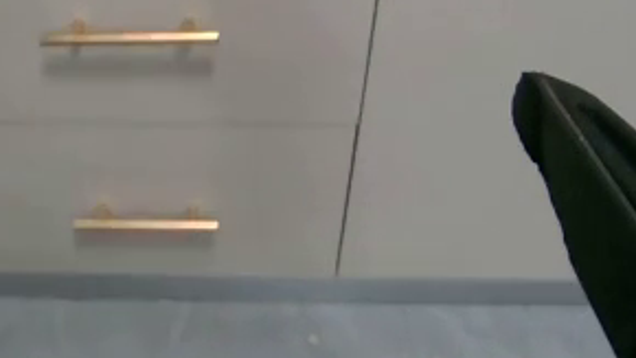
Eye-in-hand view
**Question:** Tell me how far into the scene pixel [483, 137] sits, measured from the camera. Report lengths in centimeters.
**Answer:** 74.8 cm

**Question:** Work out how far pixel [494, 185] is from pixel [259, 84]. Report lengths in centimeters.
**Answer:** 29.5 cm

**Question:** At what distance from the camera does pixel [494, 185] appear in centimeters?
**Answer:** 80.4 cm

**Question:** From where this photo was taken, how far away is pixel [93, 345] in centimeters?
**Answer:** 84.7 cm

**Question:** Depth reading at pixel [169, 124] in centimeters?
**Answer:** 68.3 cm

